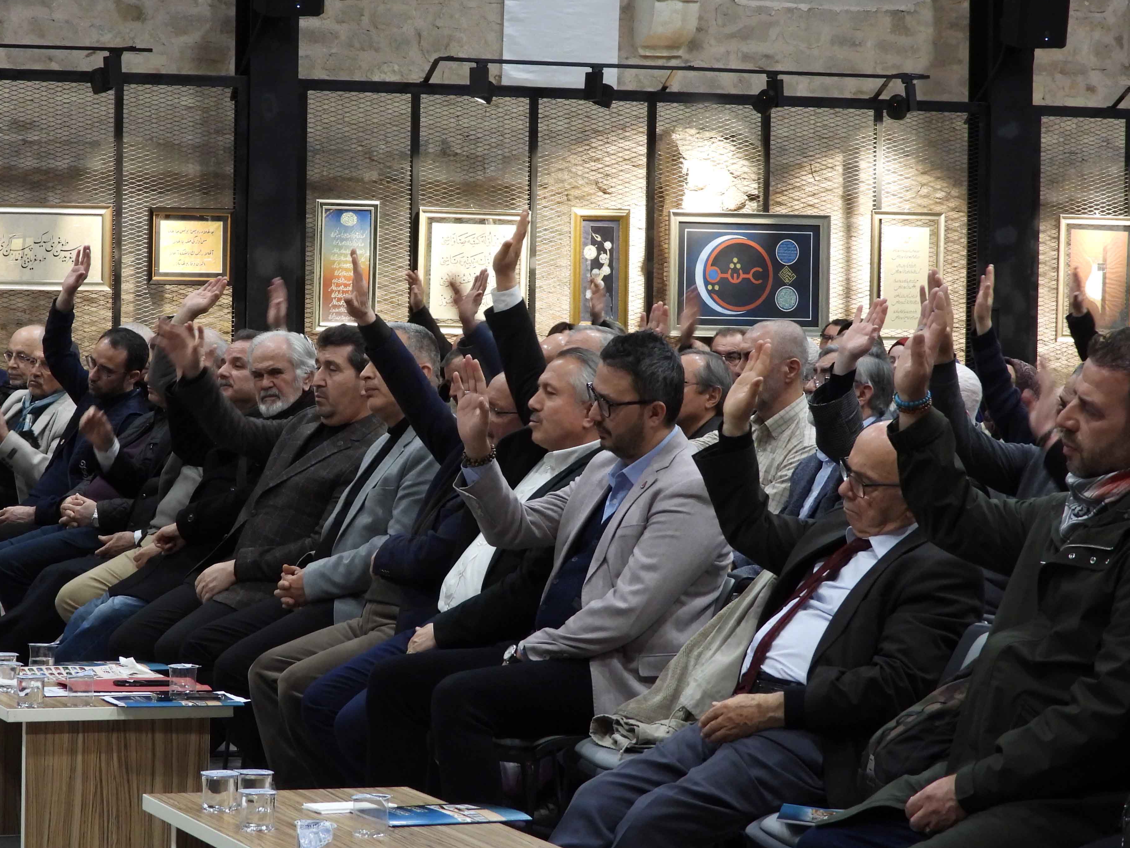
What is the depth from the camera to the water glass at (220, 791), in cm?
678.7
